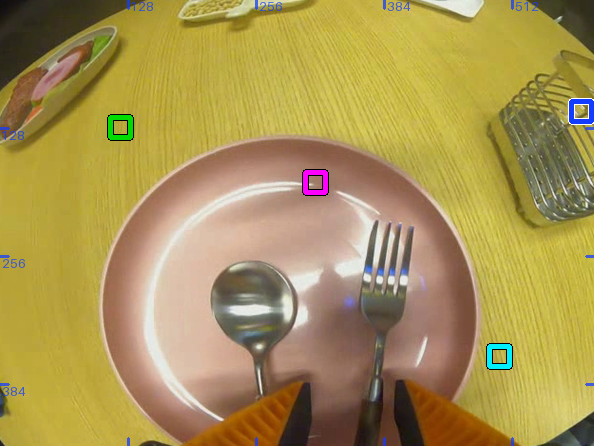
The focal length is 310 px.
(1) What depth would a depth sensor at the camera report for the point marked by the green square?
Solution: ~21.5 cm.
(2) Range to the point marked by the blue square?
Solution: ~21.4 cm.
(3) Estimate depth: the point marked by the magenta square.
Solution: ~17.0 cm.
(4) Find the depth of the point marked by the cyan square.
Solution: ~14.3 cm.
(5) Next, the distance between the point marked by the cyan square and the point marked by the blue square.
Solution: ~31.4 cm.
